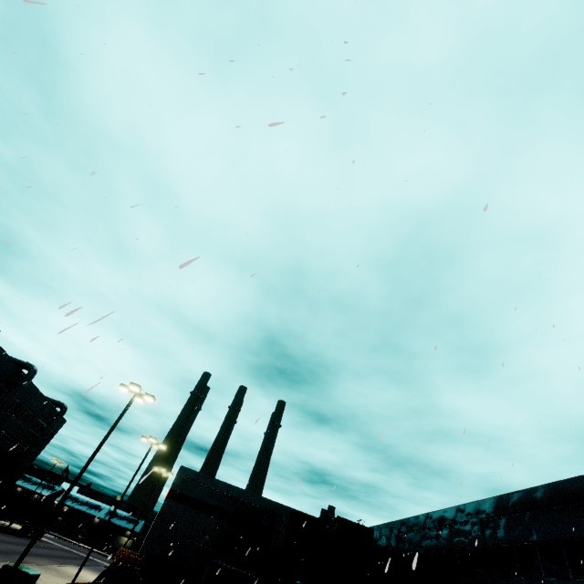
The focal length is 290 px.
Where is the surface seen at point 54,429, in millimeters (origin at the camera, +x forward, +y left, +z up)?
(51969, 42306, -24442)

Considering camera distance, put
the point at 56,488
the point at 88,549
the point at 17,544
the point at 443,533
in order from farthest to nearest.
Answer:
the point at 56,488 > the point at 88,549 > the point at 17,544 > the point at 443,533

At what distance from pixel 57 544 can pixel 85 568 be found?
91.8 ft

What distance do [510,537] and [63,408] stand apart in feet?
204

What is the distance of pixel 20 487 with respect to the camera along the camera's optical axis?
254 feet

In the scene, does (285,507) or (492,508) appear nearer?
(492,508)

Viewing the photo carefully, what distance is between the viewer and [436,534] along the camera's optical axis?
22.0 m

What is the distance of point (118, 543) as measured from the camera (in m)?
78.9

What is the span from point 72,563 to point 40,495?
62.5 metres

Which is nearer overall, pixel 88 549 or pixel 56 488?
pixel 88 549

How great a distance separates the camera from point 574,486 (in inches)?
560

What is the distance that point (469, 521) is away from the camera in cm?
1950

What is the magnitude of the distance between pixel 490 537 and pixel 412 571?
9499 mm

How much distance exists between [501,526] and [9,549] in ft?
137

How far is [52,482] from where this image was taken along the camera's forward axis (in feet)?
261

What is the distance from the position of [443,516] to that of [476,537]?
3514 mm

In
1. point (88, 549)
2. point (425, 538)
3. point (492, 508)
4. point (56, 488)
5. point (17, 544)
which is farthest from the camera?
point (56, 488)

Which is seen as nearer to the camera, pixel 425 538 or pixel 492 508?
pixel 492 508

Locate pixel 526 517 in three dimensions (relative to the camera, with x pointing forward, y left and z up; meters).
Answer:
(16.08, -12.94, -12.44)

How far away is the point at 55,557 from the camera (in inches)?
1325

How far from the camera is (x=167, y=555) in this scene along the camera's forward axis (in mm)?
30141

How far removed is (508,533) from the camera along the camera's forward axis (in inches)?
659

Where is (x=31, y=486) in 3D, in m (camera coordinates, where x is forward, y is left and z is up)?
(74.31, 66.30, -49.58)
